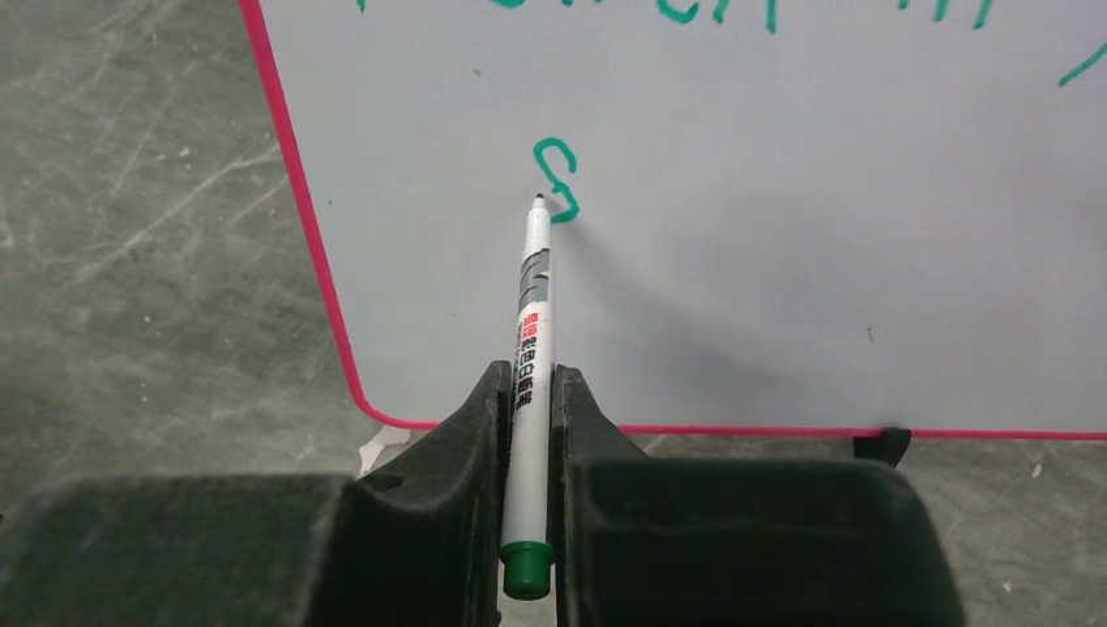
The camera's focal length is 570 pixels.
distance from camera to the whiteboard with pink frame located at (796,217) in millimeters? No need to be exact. 214 mm from the camera.
